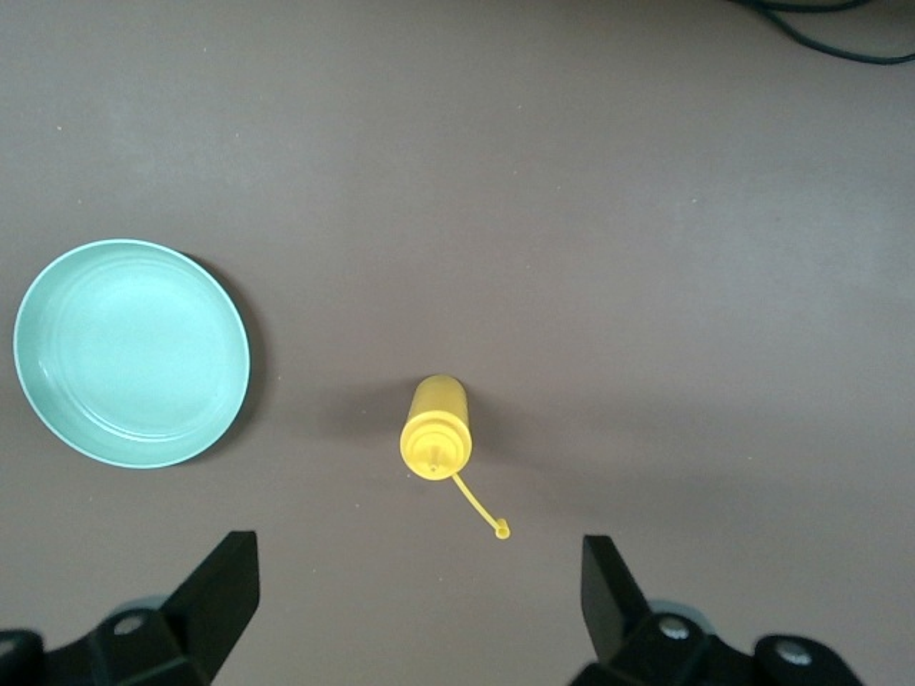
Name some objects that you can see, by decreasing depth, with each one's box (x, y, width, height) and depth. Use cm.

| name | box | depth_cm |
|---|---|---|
| turquoise plate | [14, 240, 236, 229] | 48.5 |
| yellow squeeze bottle | [400, 374, 110, 165] | 35.4 |

